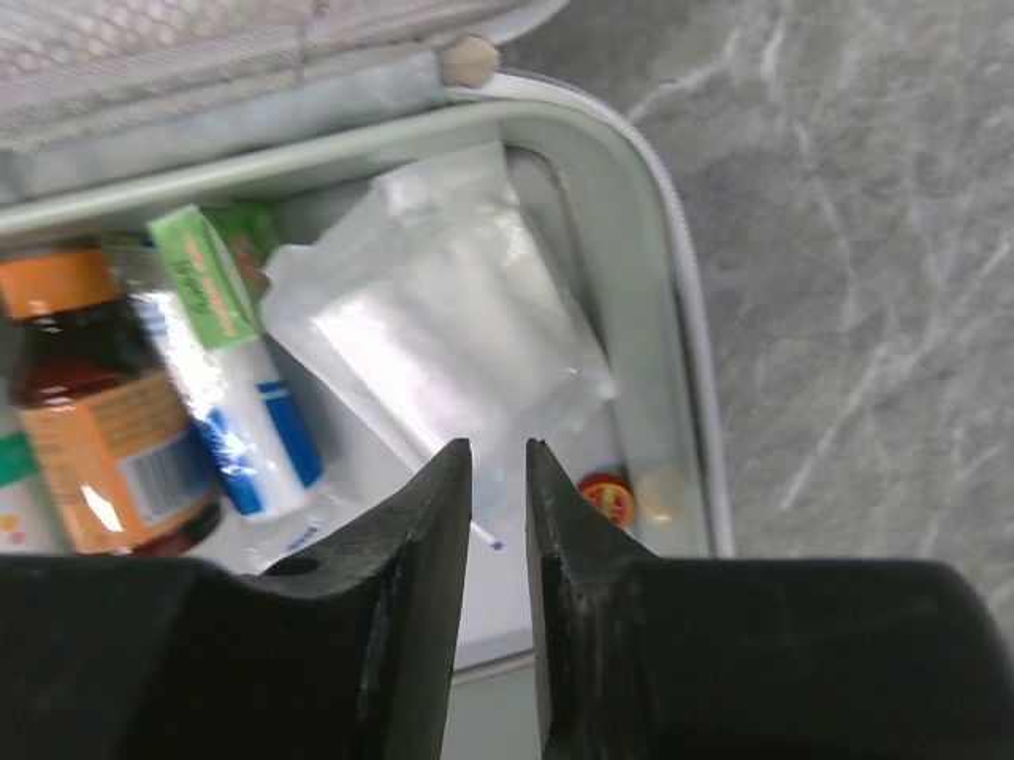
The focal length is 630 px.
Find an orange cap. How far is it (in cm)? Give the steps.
Position in the image: (68, 281)
Endpoints: (52, 255), (63, 309)
Size in pixels = √((63 - 52)² + (309 - 255)²) = 55 px
Real size ≈ 1.5 cm
Distance from the camera = focal length · real size / size in pixels = 630 · 1.5 / 55 = 17.2 cm
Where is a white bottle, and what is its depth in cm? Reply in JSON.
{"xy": [29, 526], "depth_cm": 19.2}
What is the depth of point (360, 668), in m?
0.055
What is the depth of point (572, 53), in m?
0.215
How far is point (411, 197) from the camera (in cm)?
19.8
